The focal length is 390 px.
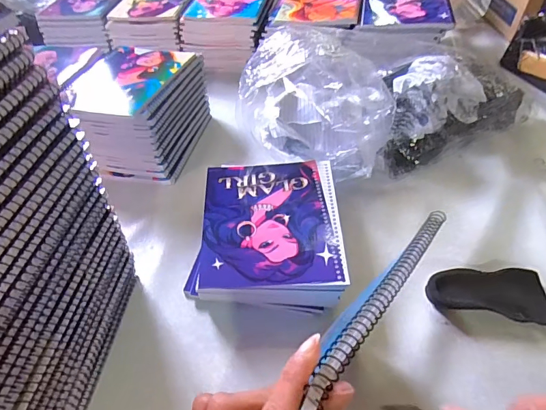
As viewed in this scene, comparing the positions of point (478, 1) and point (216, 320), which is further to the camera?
point (478, 1)

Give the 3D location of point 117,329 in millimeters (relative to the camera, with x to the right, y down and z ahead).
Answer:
(-167, 133, 409)

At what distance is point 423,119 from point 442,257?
19.7 cm

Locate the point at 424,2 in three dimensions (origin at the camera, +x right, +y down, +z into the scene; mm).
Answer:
(269, -361, 723)

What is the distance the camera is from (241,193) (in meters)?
0.494

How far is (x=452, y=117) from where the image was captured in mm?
605

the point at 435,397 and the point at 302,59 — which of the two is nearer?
the point at 435,397

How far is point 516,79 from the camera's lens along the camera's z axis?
2.449ft

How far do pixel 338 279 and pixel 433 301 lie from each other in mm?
102

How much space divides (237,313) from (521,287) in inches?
11.69

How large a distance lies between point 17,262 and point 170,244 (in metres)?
0.263

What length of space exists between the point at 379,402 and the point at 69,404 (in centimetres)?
26.8

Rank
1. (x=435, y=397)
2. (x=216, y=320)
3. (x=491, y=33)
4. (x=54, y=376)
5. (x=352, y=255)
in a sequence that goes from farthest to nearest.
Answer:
1. (x=491, y=33)
2. (x=352, y=255)
3. (x=216, y=320)
4. (x=435, y=397)
5. (x=54, y=376)

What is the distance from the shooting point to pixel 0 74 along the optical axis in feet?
0.718

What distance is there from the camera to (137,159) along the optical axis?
566mm

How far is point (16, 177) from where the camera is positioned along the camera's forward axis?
0.759 ft

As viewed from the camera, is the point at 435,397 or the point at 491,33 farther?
the point at 491,33

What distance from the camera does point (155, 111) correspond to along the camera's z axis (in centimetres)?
52.7

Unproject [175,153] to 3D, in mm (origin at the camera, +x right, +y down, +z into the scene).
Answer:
(-150, -79, 595)

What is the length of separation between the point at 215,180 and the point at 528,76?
1.965ft

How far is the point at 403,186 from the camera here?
556mm

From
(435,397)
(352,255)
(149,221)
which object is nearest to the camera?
(435,397)

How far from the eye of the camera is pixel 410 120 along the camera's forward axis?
0.563 metres
